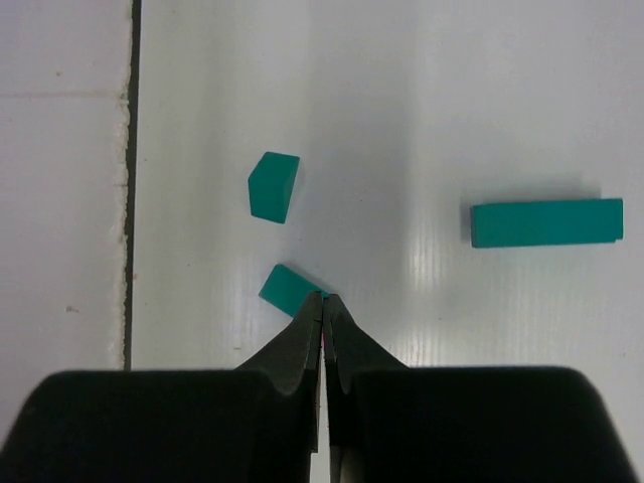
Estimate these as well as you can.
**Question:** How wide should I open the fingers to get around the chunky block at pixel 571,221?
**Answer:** 1.0 inches

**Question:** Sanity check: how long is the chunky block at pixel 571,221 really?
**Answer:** 3.2 inches

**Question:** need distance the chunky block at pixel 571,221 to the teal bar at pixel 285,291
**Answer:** 7.0 inches

